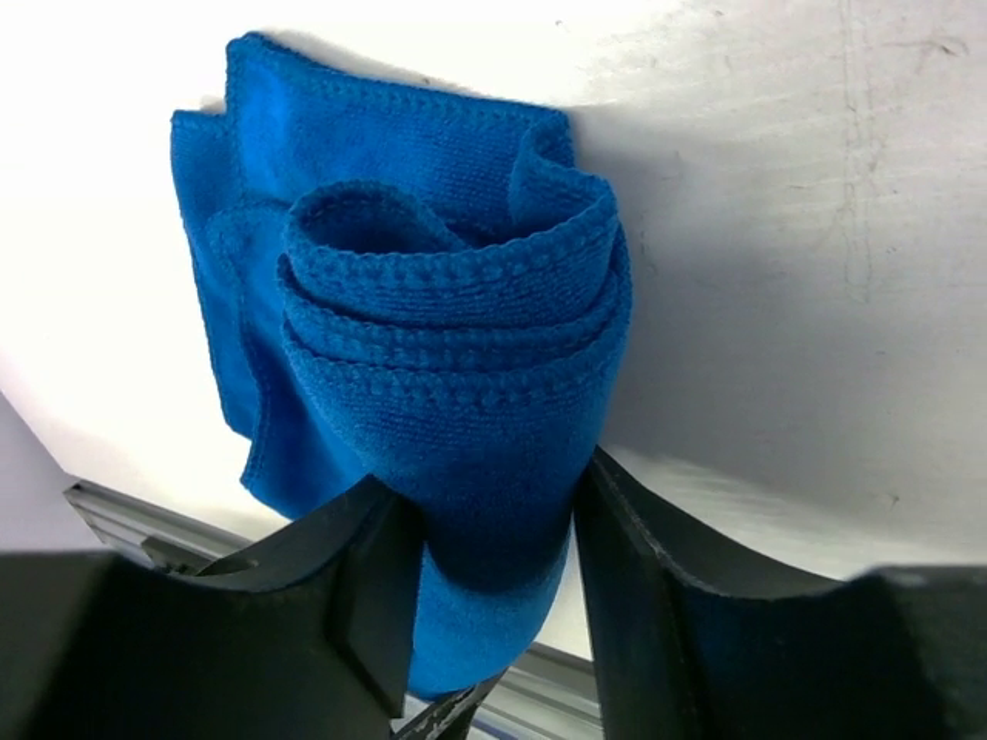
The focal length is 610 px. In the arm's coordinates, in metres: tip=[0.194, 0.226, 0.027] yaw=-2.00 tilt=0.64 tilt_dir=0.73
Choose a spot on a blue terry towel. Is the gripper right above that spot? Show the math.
Blue terry towel: pixel (412, 276)
Going straight down, the gripper lands at: (545, 407)
Offset right in the picture ≈ 0.009 m (measured parallel to the ground, though from here the point appears left of the landing spot)
Offset up in the picture ≈ 0.065 m
Picture right, in the arm's axes = (cos(yaw), sin(yaw)) = (cos(-2.00), sin(-2.00)) = (-0.416, -0.909)
Picture up, in the arm's axes = (-sin(yaw), cos(yaw)) = (0.909, -0.416)
Move = offset right × picture right + offset up × picture up = 0.009 × (-0.416, -0.909) + 0.065 × (0.909, -0.416) = (0.055, -0.035) m
New position = tip + move = (0.194, 0.226) + (0.055, -0.035) = (0.249, 0.191) m
Distance to move = √(0.055² + (-0.035)²) = 0.065 m
Lined up (within 0.02 m)? 0.065 ≥ 0.02, so no
